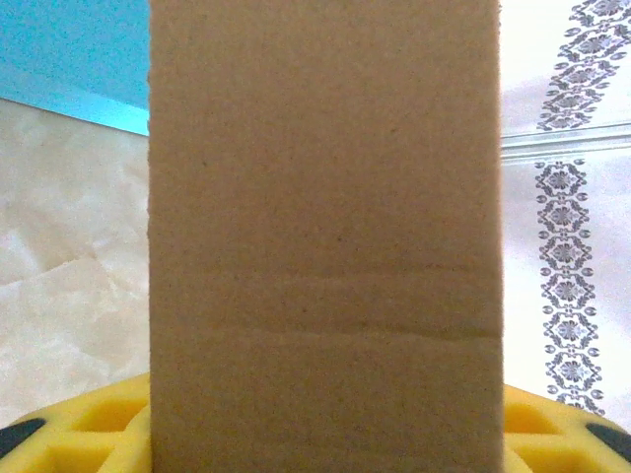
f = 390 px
Left or right of the claw is the teal sheet at [69, 48]? Answer in a sentence.
To center on the teal sheet at [69, 48], the arm must translate left.

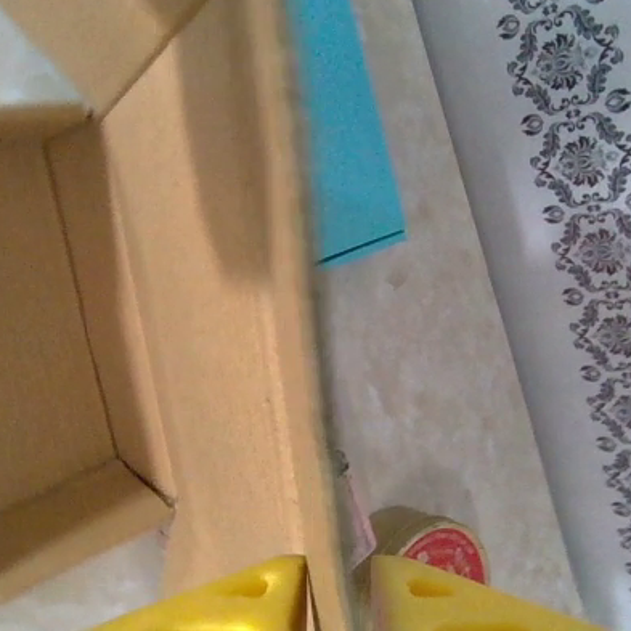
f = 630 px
Left or right of the claw is the tape roll at [431, 543]? Answer in a sentence.
To center on the tape roll at [431, 543], the arm must translate right.

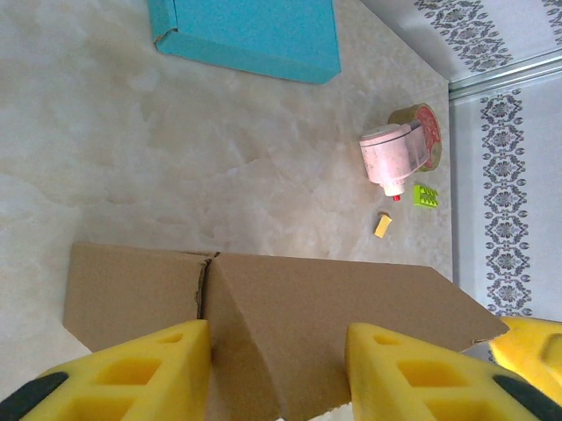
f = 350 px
Left or right of the claw is the pink tape dispenser at [391, 158]? Answer in a sentence.
To center on the pink tape dispenser at [391, 158], the arm must translate right.

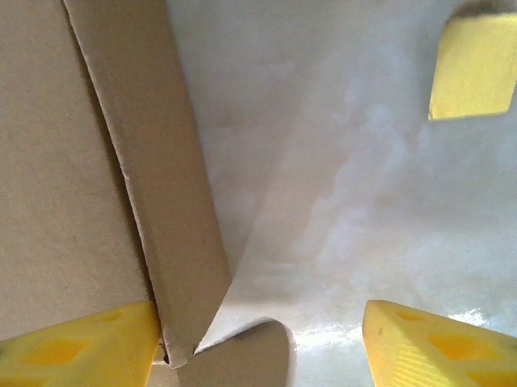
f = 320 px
Left or right of the claw is the box at [48, 161]? Answer in a sentence.
To center on the box at [48, 161], the arm must translate left.

